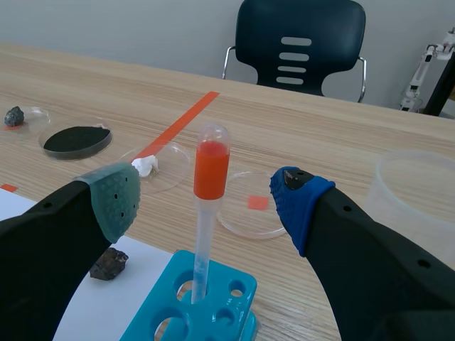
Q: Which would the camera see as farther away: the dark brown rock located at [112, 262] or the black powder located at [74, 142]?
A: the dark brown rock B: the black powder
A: B
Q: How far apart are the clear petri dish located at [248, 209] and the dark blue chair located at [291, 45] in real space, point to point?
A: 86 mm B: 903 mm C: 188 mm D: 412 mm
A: B
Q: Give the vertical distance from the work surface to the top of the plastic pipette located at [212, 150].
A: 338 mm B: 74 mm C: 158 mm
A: C
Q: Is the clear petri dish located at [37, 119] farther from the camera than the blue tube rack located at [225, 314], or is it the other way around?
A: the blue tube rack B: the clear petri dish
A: B
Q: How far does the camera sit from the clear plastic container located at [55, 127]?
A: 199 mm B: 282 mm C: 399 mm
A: C
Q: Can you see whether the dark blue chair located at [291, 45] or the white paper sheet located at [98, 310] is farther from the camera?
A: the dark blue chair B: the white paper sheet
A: A
